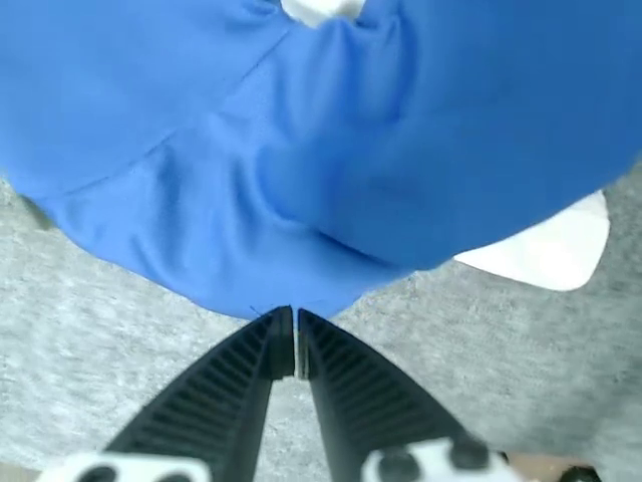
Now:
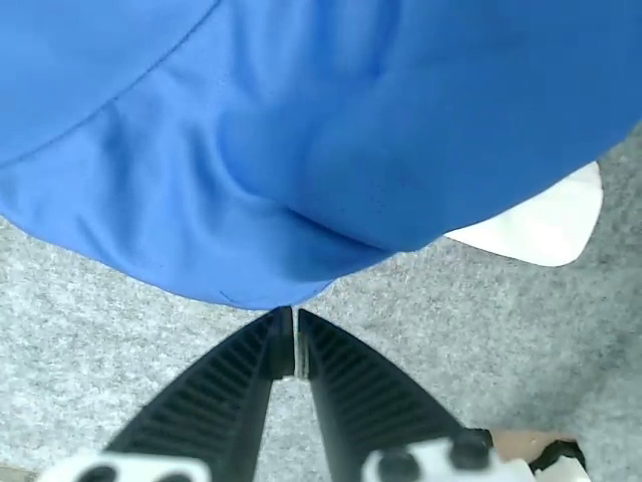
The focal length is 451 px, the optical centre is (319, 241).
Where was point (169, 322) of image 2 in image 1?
[200, 338]
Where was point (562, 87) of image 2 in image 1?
[561, 128]
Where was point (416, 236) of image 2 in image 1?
[428, 255]
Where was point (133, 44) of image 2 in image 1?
[188, 89]
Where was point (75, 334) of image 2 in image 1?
[114, 347]
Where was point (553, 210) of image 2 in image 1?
[561, 237]
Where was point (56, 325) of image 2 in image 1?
[97, 338]
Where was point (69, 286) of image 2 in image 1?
[112, 302]
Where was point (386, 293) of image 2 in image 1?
[405, 315]
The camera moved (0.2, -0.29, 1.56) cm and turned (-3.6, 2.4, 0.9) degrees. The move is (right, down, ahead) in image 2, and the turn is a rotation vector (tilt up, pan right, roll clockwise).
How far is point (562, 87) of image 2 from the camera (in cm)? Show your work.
Match in image 1: (561, 128)
Lens distortion: small
Without the rotation = (561, 128) rotated by (3.6, -2.4, -0.9) degrees = (539, 96)
Shift in x = 539 - 562 = -23 px
Pixels from centre = 539 - 319 = 220 px
Depth = (focal length * move right - pixels from centre * move ahead) / shift = (451 * 0.2 - 220 * 1.56) / (-23) = (90.2 - 343.2) / (-23) = -253 / (-23) = 11.0 cm
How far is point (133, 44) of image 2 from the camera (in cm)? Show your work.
Match in image 1: (188, 89)
Lens distortion: small
Without the rotation = (188, 89) rotated by (3.6, -2.4, -0.9) degrees = (161, 57)
Shift in x = 161 - 133 = 28 px
Pixels from centre = 161 - 319 = -158 px
Depth = (focal length * move right - pixels from centre * move ahead) / shift = (451 * 0.2 - (-158) * 1.56) / 28 = (90.2 - (-246.48)) / 28 = 336.68 / 28 = 12.0 cm
